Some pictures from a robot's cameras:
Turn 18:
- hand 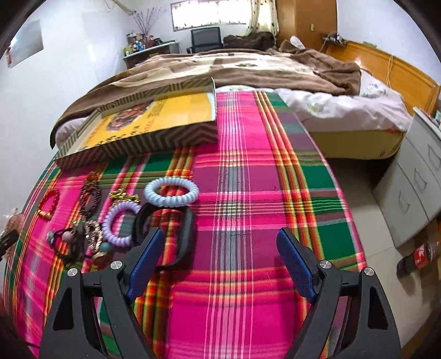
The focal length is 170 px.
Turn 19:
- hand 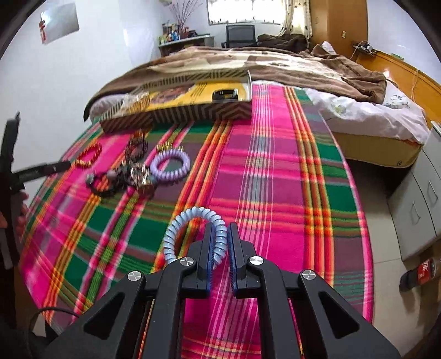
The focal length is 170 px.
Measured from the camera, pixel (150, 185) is 18 cm away.
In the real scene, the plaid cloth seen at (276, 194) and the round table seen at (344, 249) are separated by 9 cm, point to point.
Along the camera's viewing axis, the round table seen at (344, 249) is 12 cm out.
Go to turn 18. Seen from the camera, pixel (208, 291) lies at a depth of 11 cm.
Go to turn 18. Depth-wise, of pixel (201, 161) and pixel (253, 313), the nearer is pixel (253, 313).
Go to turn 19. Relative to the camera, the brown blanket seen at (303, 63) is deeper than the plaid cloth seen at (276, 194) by 72 cm.
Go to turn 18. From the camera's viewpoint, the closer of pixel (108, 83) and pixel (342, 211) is pixel (342, 211).
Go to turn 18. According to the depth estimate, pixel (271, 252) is 13 cm from the camera.
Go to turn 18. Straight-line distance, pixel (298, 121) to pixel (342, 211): 18 cm.
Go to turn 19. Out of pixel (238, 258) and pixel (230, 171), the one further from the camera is pixel (230, 171).
